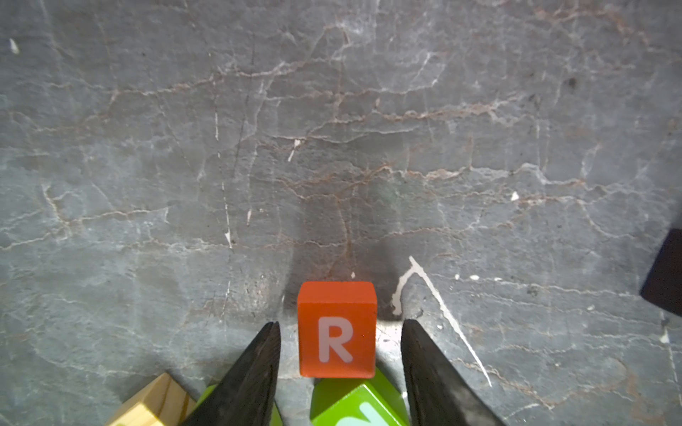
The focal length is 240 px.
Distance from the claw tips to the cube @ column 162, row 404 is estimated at 3 inches.
